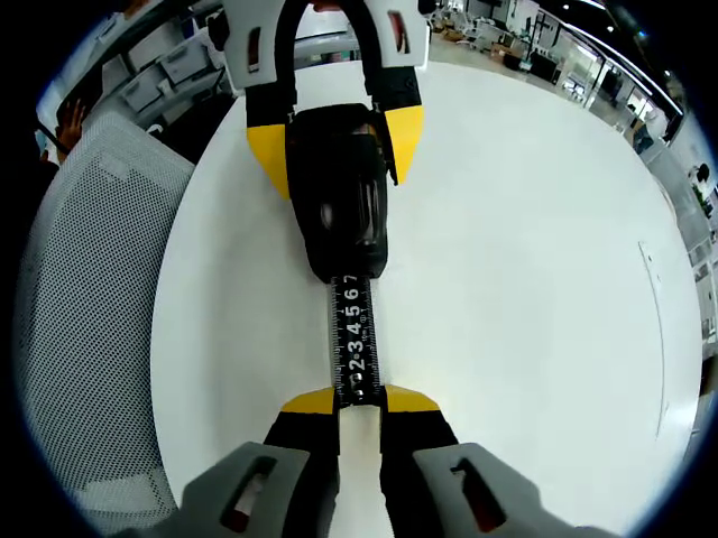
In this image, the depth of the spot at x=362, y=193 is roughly 9.4 cm.
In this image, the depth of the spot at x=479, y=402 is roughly 11.7 cm.
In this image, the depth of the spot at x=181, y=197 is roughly 20.6 cm.
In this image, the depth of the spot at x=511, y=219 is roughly 16.2 cm.
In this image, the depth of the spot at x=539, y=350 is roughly 12.4 cm.
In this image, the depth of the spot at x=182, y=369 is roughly 13.0 cm.
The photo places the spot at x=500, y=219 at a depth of 16.2 cm.
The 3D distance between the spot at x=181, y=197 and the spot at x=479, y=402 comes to 34.2 cm.
